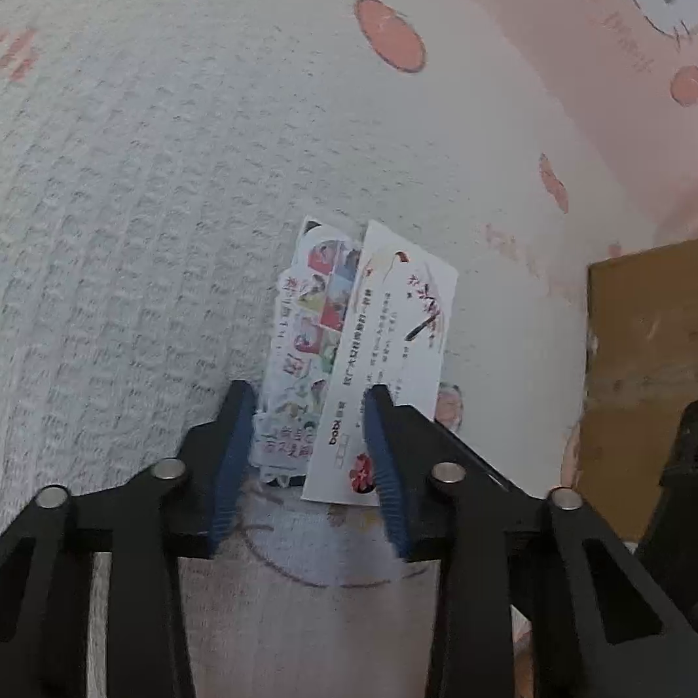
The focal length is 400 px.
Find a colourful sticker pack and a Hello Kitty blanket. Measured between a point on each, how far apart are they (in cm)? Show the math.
Colourful sticker pack: pixel (311, 329), depth ~ 13.9 cm
Hello Kitty blanket: pixel (62, 152), depth ~ 9.9 cm
Gap in the image plane ~ 9.3 cm
Depth gap = 13.9 - 9.9 = 4.0 cm
Distance = sqrt(gap in the image plane**2 + depth gap**2) = sqrt(9.3**2 + 4.0**2) = 10.1 cm
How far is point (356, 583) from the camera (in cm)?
13.1
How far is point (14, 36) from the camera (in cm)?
8.8
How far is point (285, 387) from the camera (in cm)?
13.0
